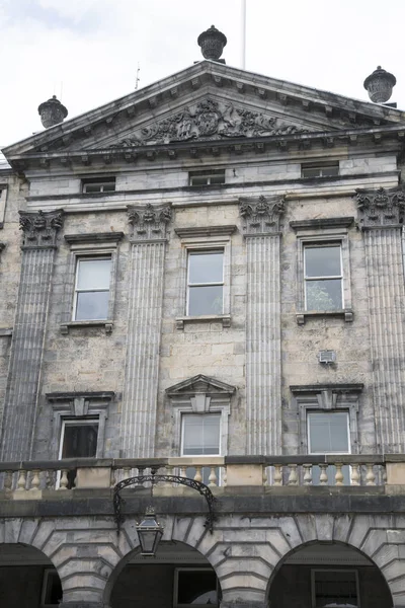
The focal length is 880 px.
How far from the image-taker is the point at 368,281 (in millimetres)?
25875

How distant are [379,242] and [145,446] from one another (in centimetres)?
920

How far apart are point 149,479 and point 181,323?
290 inches

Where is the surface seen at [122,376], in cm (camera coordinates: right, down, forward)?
(-237, 213, 2581)

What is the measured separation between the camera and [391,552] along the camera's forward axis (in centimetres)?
1875

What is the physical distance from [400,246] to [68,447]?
11.5 metres

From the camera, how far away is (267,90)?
92.4 feet

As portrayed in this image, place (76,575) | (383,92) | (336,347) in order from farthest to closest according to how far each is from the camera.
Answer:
(383,92) → (336,347) → (76,575)

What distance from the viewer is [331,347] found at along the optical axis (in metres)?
25.2

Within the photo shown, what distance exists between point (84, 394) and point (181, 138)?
9.06 meters

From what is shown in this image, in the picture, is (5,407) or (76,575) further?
(5,407)

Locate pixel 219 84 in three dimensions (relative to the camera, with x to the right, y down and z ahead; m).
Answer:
(0.55, -7.23, 28.89)

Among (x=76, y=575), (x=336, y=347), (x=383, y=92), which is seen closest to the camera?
(x=76, y=575)

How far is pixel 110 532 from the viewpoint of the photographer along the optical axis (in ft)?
65.3

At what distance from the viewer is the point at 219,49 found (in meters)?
30.6

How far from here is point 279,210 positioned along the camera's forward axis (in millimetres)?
27156

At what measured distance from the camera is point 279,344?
83.3ft

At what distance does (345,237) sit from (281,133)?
4.12 metres

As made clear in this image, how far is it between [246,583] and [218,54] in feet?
61.4

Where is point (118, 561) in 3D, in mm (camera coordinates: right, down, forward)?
(-1875, 5785, 19656)

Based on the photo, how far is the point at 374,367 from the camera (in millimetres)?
24641

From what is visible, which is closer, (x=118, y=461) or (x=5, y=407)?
(x=118, y=461)
